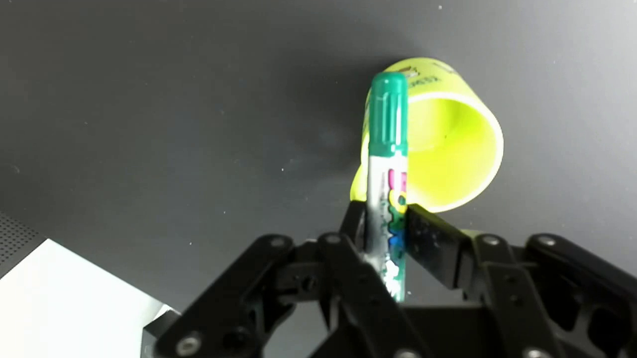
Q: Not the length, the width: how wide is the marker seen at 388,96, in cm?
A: Probably around 1.6 centimetres.
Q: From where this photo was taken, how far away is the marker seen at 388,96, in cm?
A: Close to 15.3 centimetres.
